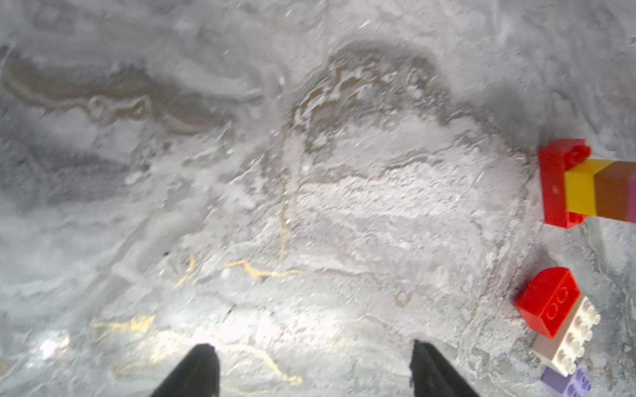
Guess how far the point at (472, 383) is from the lens.
A) 0.274 metres B) 0.406 metres C) 0.600 metres
Answer:
A
How much farther from the viewer is the point at (520, 255) than the point at (170, 172)?
A) 0.374 metres B) 0.125 metres C) 0.216 metres D) 0.648 metres
Answer:
B
What's the camera-distance offset of the point at (504, 182) beyond the point at (104, 127)?
A) 0.041 metres B) 0.069 metres C) 0.116 metres
Answer:
C
Between the point at (520, 255) and the point at (504, 182), how far is it?
A) 0.034 metres B) 0.066 metres
Answer:
B
How far does the camera sit from the point at (602, 355)?
A) 0.246 metres B) 0.532 metres C) 0.167 metres D) 0.362 metres
Answer:
D
Tell me how far it is between the point at (472, 383) and the point at (104, 127).
A) 0.310 metres B) 0.153 metres
Answer:
A
